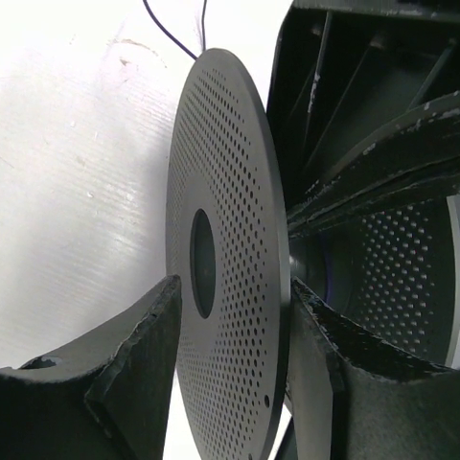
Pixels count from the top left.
How far is the disc near <225, 230> from my fingertips in millimetres? Digits only.
Answer: 20
